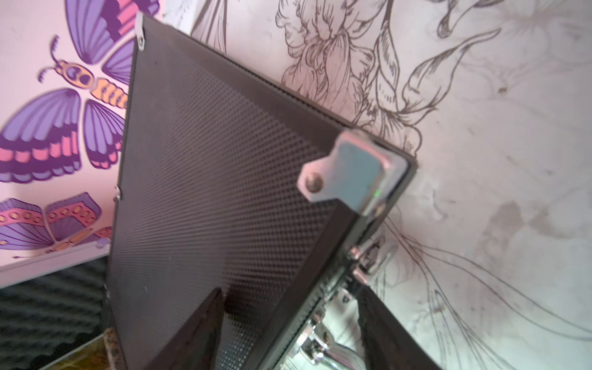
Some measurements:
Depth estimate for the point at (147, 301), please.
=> Approx. 16.6 centimeters
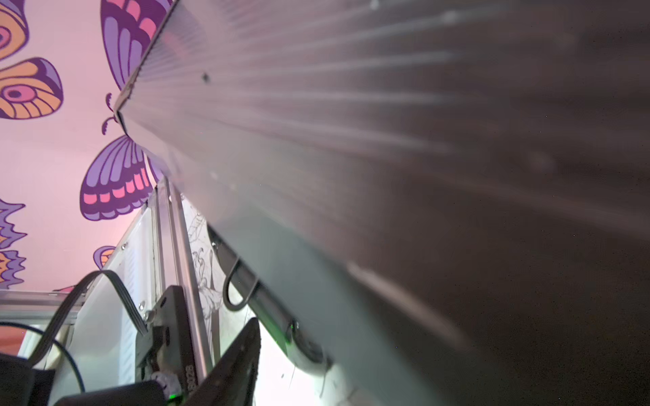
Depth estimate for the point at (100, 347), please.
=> Approx. 29.1 centimeters
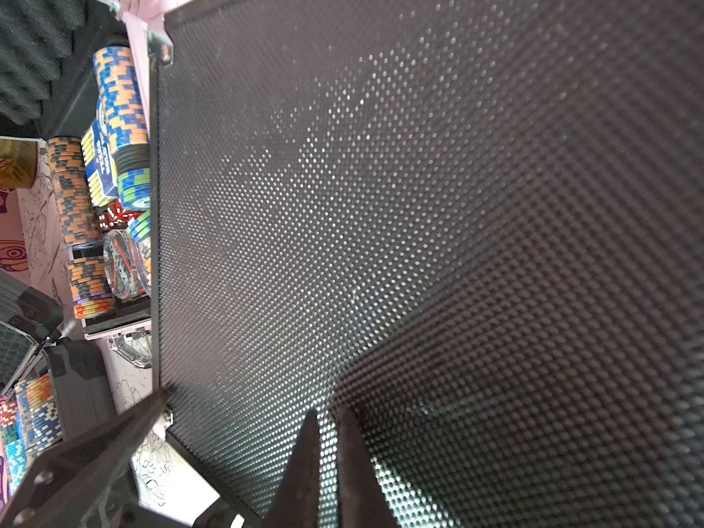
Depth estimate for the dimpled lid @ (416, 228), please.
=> Approx. 8.0 centimeters
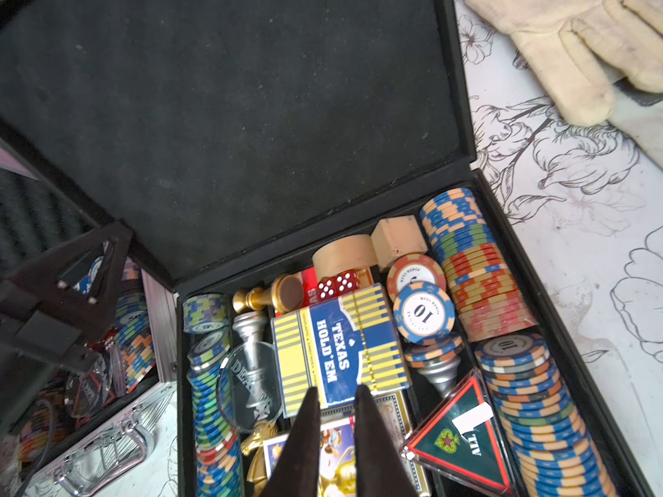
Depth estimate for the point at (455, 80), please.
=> Approx. 18.9 centimeters
